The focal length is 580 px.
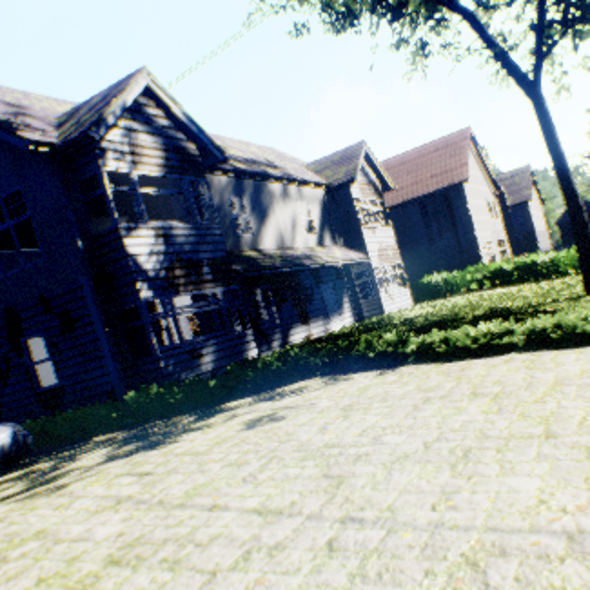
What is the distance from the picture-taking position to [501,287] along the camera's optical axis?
109ft

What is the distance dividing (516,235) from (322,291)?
43.8 meters

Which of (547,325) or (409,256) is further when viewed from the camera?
(409,256)

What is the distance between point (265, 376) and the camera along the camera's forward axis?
14.2 metres

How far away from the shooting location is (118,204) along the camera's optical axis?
29.2m

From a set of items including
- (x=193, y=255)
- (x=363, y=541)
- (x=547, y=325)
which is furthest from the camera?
(x=193, y=255)

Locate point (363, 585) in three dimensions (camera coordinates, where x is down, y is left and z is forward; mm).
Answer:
(2072, -500, 3949)

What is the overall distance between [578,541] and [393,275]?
92.1 feet

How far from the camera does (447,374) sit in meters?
10.9

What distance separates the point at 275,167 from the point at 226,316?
11.1 meters

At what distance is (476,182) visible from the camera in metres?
42.2

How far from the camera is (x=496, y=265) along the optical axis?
3395 cm

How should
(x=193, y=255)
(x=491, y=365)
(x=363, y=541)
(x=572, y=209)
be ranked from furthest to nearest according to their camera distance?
(x=572, y=209) → (x=193, y=255) → (x=491, y=365) → (x=363, y=541)

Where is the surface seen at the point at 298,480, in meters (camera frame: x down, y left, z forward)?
(2.15, -0.07, 6.59)

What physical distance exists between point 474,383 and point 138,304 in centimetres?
941

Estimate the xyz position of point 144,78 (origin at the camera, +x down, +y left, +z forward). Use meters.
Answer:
(-5.91, 4.04, 17.35)

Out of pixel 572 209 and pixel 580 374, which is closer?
pixel 580 374

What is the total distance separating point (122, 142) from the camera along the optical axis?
1671 centimetres

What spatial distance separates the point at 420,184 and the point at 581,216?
71.6ft

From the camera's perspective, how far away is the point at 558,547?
3.82 m

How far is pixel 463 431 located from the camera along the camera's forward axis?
23.2 ft

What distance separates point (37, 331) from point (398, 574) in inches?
598

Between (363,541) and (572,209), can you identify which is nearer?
(363,541)
